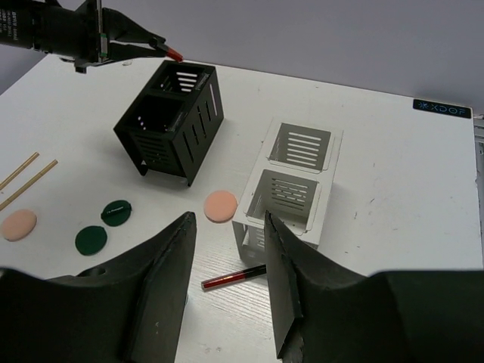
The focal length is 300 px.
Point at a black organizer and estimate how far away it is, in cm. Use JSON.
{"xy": [160, 110], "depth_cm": 53.2}
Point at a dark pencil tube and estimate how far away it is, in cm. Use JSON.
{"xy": [239, 276], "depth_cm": 44.4}
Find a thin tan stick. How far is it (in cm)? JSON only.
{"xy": [53, 164], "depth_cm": 61.3}
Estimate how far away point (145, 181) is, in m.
0.570
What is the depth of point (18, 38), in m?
0.340
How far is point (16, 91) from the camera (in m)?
0.772
